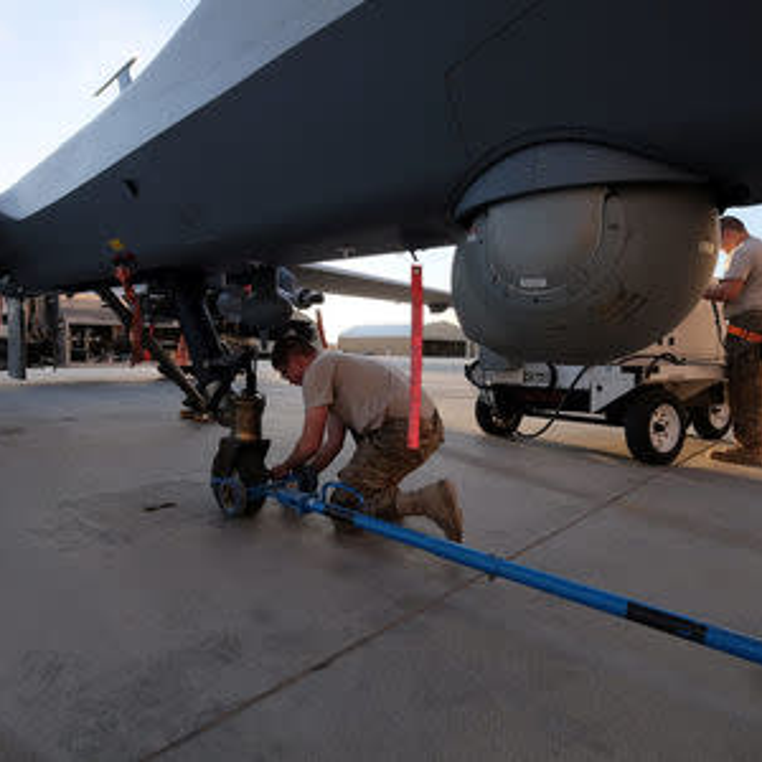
Query: what is distance of the maintenance equipment at pixel 618,389 to the camera
Use a full sentence.
Result: The maintenance equipment at pixel 618,389 sits 4.25 meters from the camera.
Query: Work out how far the camouflage trousers at pixel 758,382 is from the camera's viewpoint. Use a full sentence.
Result: The camouflage trousers at pixel 758,382 lie at roughly 4.22 meters from the camera.
Query: The maintenance equipment at pixel 618,389 to the camouflage trousers at pixel 758,382, how far? Use a full sentence.
Result: Measured in 3D, the distance from the maintenance equipment at pixel 618,389 to the camouflage trousers at pixel 758,382 is 0.95 meters.
